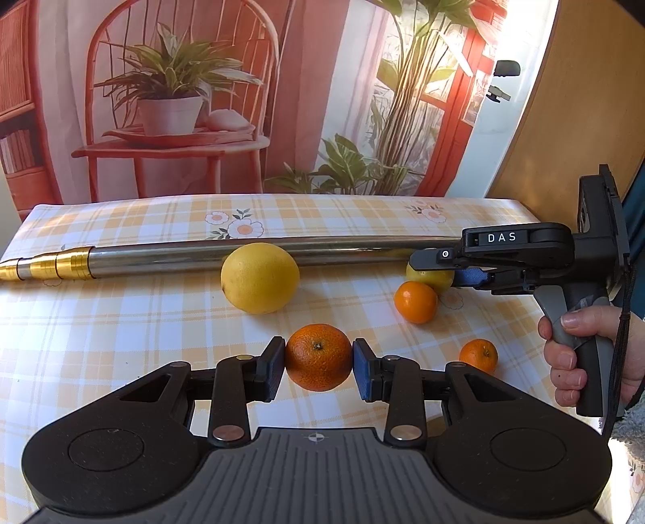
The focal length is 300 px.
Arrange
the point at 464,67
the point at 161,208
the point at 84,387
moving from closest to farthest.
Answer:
the point at 84,387
the point at 161,208
the point at 464,67

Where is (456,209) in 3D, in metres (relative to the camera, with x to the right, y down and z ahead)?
(0.229, -0.103, 0.447)

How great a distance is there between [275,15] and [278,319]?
0.539 m

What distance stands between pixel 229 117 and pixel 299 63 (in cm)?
17.9

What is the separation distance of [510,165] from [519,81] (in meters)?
0.411

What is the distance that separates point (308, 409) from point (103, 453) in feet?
0.533

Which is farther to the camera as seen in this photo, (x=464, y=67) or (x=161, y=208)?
(x=464, y=67)

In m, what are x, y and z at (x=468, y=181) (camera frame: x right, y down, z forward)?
(0.439, -0.263, 0.765)

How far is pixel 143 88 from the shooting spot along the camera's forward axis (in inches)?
17.46

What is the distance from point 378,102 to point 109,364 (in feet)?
2.149

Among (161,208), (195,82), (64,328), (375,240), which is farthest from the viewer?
(195,82)

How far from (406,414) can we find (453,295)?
0.846 ft

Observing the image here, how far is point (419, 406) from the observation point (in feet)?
0.238

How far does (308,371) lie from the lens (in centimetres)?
13.8

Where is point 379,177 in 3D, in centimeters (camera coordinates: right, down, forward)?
(15.5, -23.5, 70.8)

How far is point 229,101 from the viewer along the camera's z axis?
1.705 feet

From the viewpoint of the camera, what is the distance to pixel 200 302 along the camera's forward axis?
238 mm

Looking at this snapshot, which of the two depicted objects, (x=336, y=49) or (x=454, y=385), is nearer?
(x=454, y=385)

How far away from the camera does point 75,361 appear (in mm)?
171

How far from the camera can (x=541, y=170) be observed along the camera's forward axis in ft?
1.675

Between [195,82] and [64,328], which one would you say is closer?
[64,328]

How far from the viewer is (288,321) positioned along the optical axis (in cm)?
24.1

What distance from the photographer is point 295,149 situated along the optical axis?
25.08 inches
